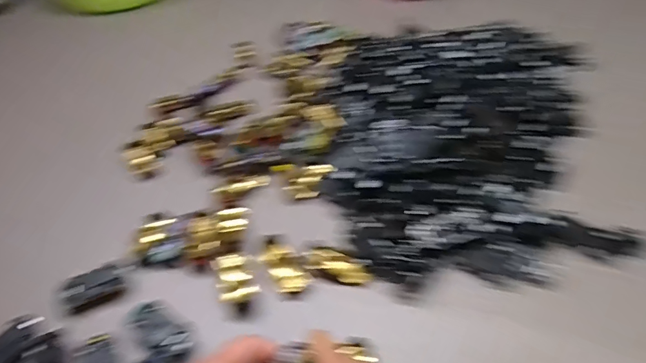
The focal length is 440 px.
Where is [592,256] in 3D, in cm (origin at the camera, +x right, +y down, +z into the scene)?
(26.2, 7.3, 43.9)

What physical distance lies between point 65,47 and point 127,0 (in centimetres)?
20.4

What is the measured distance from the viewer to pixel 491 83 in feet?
1.933

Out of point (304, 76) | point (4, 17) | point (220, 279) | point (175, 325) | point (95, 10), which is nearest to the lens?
point (175, 325)

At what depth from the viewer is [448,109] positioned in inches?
21.25

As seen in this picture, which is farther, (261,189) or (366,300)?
(261,189)

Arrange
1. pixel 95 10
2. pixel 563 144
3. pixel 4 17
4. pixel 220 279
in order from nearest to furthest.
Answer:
pixel 220 279 → pixel 563 144 → pixel 95 10 → pixel 4 17

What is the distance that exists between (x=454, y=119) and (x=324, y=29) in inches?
14.24

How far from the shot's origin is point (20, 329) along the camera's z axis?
0.397 meters

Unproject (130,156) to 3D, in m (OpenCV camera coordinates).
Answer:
(-0.258, -0.034, 0.585)

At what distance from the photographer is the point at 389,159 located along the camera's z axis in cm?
50.3

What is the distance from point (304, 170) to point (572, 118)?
0.356 m

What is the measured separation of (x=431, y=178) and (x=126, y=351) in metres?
0.350

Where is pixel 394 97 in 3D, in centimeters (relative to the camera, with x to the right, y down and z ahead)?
(9.2, -10.8, 56.9)

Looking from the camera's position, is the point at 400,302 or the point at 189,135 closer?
the point at 400,302

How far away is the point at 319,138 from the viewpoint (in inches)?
22.40

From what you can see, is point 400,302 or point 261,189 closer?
point 400,302

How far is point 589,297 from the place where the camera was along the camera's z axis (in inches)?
16.26

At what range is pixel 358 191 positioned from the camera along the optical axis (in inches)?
19.74

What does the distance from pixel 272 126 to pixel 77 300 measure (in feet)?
1.047

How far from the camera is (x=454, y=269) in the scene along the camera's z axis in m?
0.431

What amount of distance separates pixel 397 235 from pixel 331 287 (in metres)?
0.085

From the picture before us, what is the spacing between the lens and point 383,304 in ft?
1.385
